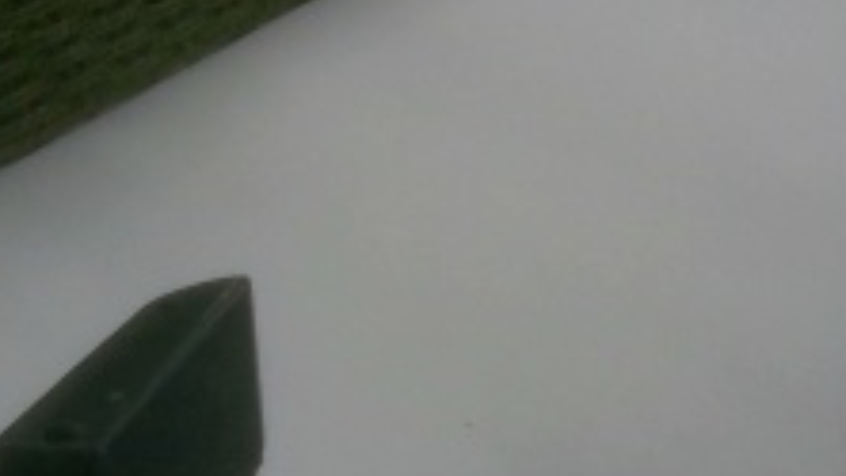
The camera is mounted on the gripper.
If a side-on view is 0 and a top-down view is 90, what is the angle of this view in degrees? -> 41 deg
